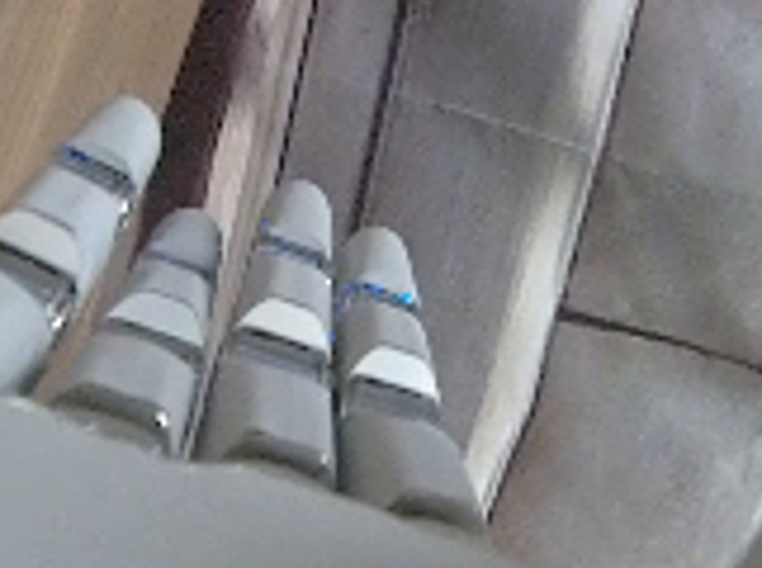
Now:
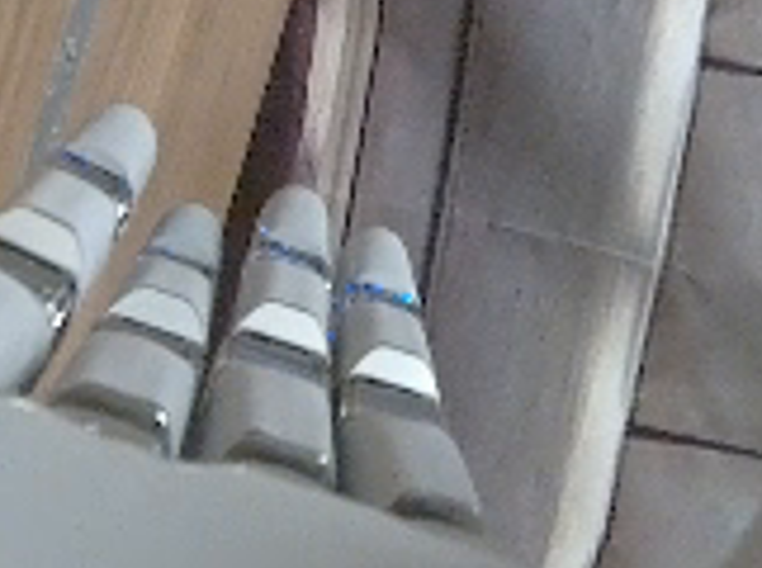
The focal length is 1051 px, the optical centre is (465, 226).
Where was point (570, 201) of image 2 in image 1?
[514, 87]
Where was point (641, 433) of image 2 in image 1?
[571, 317]
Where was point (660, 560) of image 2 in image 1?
[579, 437]
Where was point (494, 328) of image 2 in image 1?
[434, 209]
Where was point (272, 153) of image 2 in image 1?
[221, 20]
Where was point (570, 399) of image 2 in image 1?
[505, 282]
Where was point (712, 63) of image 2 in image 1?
out of view
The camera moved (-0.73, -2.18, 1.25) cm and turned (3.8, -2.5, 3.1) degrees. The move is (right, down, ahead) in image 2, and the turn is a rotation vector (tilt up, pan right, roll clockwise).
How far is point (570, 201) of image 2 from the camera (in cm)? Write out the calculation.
Same point in image 1: (514, 87)
Lens distortion: small, but non-square pixels can throw off triangulation
Depth ≈ 56.0 cm
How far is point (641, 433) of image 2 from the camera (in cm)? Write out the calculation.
Same point in image 1: (571, 317)
Lens distortion: small, but non-square pixels can throw off triangulation
Depth ≈ 57.5 cm
